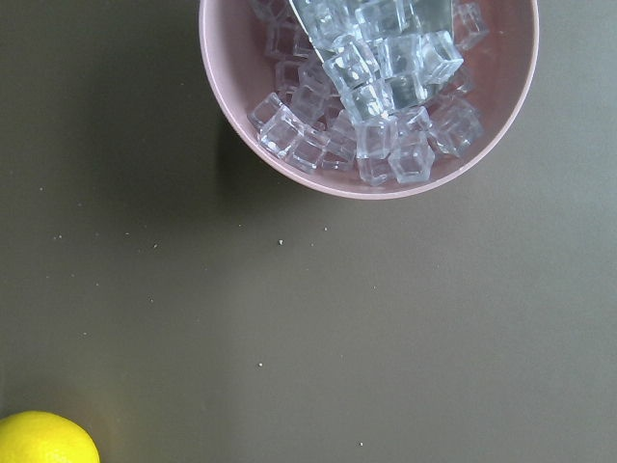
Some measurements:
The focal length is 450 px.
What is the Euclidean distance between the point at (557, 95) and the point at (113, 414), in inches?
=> 17.4 in
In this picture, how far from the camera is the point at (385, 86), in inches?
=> 10.8 in
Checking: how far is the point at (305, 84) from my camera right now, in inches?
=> 11.8 in
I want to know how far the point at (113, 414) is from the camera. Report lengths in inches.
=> 14.0 in
